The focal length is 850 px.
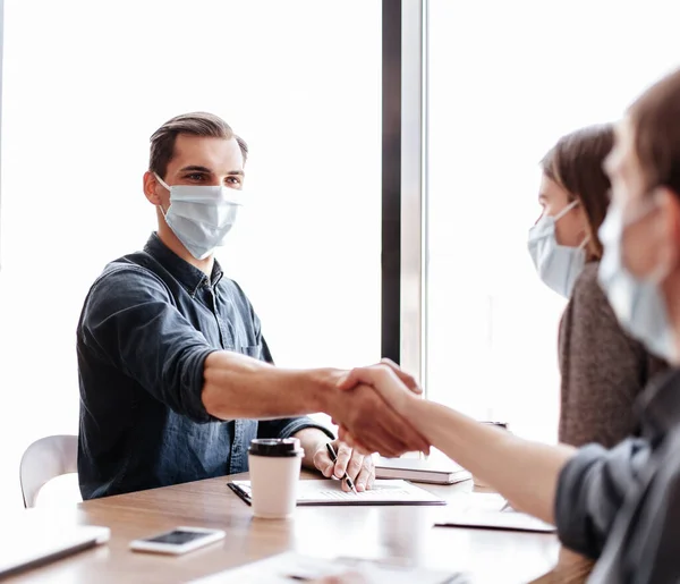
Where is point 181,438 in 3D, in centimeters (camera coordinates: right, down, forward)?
(-37, 34, 199)

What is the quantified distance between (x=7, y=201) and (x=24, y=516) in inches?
80.3

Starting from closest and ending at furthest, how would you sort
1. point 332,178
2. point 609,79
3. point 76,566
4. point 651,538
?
1. point 651,538
2. point 76,566
3. point 609,79
4. point 332,178

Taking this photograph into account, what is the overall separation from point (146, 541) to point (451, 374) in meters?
1.99

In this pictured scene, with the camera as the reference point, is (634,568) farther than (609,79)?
No

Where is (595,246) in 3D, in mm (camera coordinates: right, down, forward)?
(461, -82, 1534)

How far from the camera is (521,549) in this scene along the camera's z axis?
1.22 m

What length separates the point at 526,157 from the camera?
2811mm

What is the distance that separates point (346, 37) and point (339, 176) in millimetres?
519

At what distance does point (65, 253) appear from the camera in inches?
127

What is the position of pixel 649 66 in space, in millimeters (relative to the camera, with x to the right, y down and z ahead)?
(934, -680, 2561)

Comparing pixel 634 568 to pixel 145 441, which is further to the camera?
pixel 145 441

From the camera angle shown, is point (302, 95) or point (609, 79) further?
point (302, 95)

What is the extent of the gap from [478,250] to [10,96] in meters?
1.79

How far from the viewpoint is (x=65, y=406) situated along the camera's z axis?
3.22 metres

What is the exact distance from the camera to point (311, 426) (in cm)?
212

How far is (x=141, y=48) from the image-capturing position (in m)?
3.31

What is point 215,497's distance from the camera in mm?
1567

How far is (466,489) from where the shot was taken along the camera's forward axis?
1.79 meters

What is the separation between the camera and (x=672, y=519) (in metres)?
0.67

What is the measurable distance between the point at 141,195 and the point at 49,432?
96 cm

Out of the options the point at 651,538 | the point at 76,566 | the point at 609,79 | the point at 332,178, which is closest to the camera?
the point at 651,538

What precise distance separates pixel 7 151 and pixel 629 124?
2801 mm
